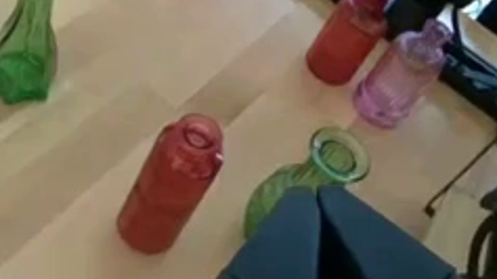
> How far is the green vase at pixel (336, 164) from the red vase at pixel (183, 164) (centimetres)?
Around 12.6 centimetres.
